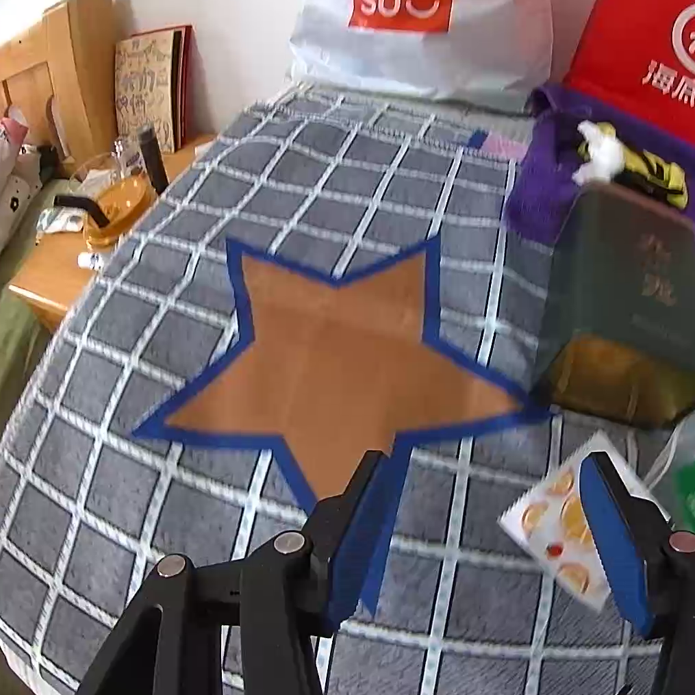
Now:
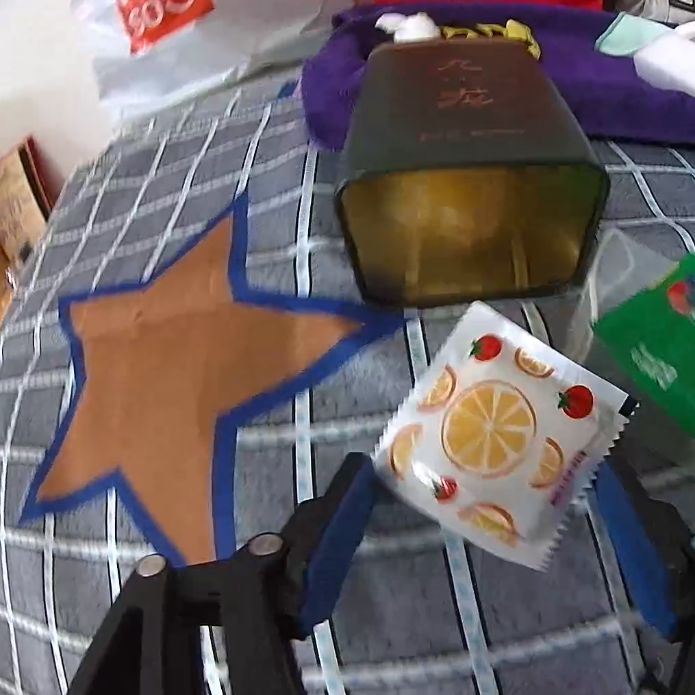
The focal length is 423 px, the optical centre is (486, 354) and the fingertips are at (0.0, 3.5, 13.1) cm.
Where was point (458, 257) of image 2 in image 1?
[594, 383]
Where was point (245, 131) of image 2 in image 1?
[438, 166]
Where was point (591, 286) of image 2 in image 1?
[674, 438]
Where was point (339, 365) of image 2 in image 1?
[499, 429]
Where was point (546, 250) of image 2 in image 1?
[654, 403]
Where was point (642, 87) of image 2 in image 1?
out of view
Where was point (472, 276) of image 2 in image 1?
[600, 399]
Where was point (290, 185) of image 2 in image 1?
[483, 256]
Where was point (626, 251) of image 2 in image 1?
out of view
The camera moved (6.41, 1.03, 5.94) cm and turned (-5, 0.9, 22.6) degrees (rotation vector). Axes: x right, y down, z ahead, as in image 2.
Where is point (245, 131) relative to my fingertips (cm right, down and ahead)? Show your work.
Match in image 1: (438, 166)
Lens distortion: too large to triangulate
Estimated depth ≈ 21.5 cm
Right of the camera ≈ -15.8 cm
Down from the camera ≈ -14.6 cm
From the fingertips = (right, down, depth) − fingertips = (-15.8, -14.6, 21.5) − (0.0, 3.5, 13.1) = (-15.8, -18.1, 8.4) cm
Between the fingers? no
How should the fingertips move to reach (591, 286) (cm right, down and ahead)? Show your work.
Match in image 1: (674, 438)
Lens distortion: too large to triangulate
Estimated depth ≈ 14.8 cm
Right of the camera = (x − centre x) × depth / focal length = (591 − 486) × 14.8 / 423 = 3.7 cm
Down from the camera = (y − centre y) × depth / focal length = (286 − 354) × 14.8 / 423 = -2.4 cm
From the fingertips = (right, down, depth) − fingertips = (3.7, -2.4, 14.8) − (0.0, 3.5, 13.1) = (3.7, -5.9, 1.7) cm
Between the fingers? no
